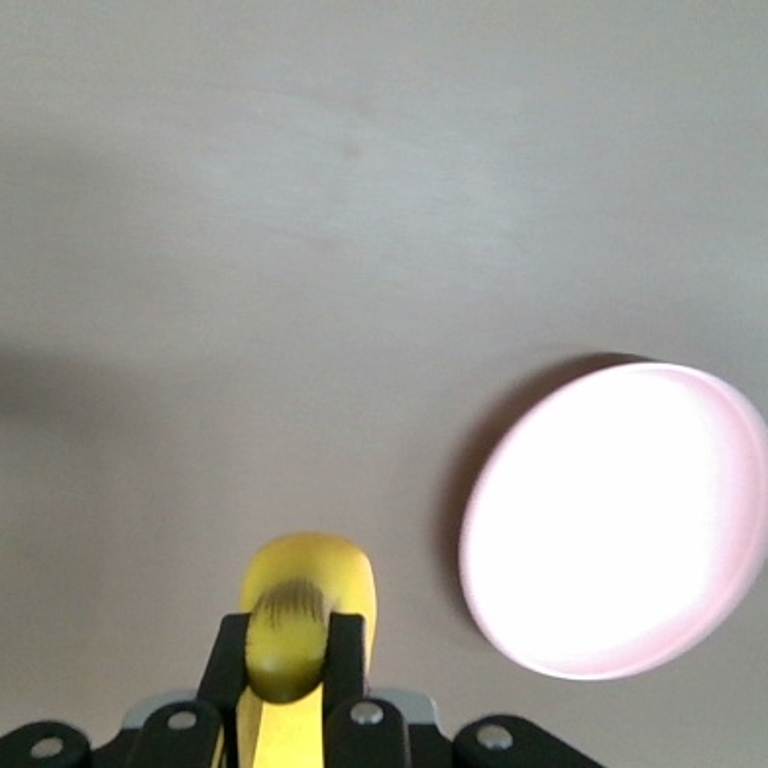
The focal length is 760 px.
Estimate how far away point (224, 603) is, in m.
0.409
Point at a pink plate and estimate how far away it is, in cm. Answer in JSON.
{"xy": [623, 517], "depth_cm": 44.2}
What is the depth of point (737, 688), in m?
0.513
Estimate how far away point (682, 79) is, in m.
0.393
